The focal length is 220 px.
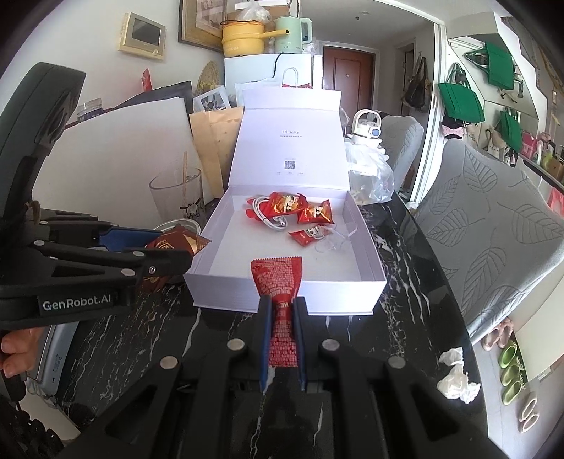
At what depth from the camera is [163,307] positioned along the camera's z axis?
23.9 centimetres

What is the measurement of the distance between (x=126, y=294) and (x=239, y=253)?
9.89 inches

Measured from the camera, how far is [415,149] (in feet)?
1.842

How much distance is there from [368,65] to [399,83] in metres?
1.002

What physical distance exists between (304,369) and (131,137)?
15.63 inches

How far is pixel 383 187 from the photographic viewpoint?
417 millimetres

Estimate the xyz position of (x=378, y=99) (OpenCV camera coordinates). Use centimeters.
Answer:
(165.3, -228.7, 302.6)

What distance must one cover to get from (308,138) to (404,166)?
38.2 centimetres

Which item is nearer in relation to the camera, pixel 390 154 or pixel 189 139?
pixel 189 139

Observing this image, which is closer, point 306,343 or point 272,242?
point 306,343

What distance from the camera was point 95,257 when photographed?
75 millimetres

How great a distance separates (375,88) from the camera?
2990 mm

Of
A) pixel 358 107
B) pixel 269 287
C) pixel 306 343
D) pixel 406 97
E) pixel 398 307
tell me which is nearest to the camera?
pixel 306 343

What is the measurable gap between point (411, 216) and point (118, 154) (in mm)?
591

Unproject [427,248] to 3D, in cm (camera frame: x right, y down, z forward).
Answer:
(27.3, 3.1, 34.1)

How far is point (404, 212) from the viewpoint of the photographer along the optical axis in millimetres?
446

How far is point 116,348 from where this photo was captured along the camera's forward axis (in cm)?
17.9

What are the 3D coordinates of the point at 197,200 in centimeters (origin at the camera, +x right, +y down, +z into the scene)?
(-12.9, -4.5, 31.5)

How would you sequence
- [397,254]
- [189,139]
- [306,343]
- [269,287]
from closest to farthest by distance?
[306,343]
[269,287]
[397,254]
[189,139]

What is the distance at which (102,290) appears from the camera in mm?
62

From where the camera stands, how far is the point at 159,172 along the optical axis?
34.2 centimetres

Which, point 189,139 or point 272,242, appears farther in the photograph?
point 189,139

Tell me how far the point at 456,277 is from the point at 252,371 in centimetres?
48.4
